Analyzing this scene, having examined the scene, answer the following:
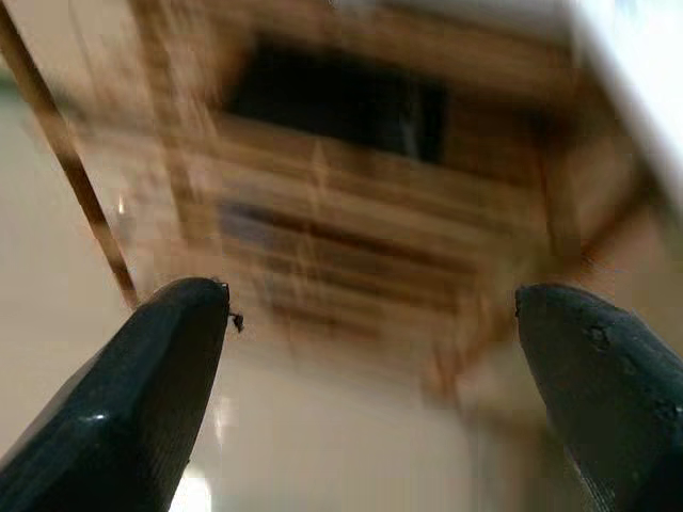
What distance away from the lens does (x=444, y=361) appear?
819mm

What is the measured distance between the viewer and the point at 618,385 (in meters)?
0.07

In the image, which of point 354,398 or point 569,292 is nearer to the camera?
point 569,292

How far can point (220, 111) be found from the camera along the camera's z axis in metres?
0.48

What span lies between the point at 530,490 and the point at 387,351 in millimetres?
360

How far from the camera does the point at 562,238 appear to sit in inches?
18.64

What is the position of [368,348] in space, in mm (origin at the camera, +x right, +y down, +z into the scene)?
(60, 194, 869)

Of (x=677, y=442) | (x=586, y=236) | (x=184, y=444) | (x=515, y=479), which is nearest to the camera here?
(x=677, y=442)

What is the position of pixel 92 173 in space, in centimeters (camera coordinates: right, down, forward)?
(-30.4, -9.7, 53.4)

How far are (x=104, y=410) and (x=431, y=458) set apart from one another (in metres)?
0.84

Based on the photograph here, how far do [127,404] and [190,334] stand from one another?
0.02m

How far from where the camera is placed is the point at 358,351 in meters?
0.87

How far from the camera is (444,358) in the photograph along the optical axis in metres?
0.82

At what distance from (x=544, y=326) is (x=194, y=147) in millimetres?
498

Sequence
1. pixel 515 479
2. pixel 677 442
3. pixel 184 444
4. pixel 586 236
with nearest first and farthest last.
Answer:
1. pixel 677 442
2. pixel 184 444
3. pixel 586 236
4. pixel 515 479

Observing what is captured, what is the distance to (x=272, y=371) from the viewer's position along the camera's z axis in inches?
32.50

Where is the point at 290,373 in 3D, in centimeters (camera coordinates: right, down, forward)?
(-9.2, 23.4, 82.9)

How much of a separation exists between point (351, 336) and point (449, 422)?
0.816ft

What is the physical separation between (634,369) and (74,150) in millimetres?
557

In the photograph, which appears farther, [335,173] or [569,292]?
[335,173]

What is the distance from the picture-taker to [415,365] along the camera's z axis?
0.86 m

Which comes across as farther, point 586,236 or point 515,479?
point 515,479

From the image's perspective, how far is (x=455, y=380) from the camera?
818 millimetres
